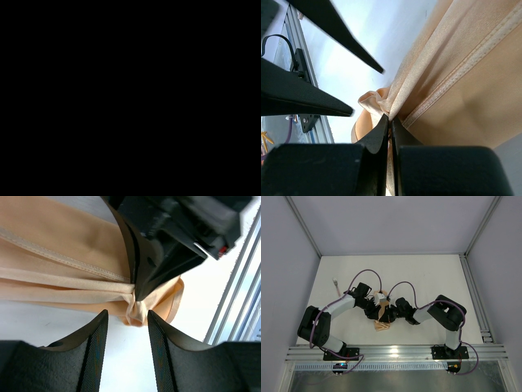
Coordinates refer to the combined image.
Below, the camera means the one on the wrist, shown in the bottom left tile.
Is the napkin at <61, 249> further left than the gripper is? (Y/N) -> Y
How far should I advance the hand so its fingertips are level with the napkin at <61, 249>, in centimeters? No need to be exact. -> 5 centimeters
